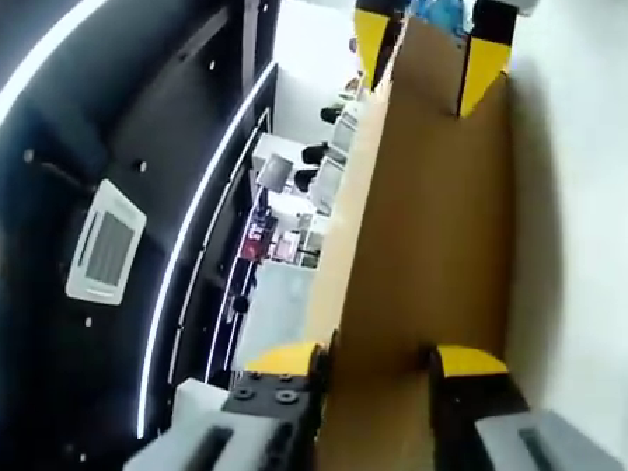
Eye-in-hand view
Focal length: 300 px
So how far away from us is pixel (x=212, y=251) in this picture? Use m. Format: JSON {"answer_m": 4.94}
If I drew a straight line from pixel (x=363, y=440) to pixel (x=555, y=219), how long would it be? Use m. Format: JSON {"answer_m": 0.14}
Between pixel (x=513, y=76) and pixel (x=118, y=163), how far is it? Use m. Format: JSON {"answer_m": 2.90}
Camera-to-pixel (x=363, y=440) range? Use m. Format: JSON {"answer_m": 0.11}
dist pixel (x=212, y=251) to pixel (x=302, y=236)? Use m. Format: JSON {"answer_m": 2.09}
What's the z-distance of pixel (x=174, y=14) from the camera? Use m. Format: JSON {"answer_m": 1.98}
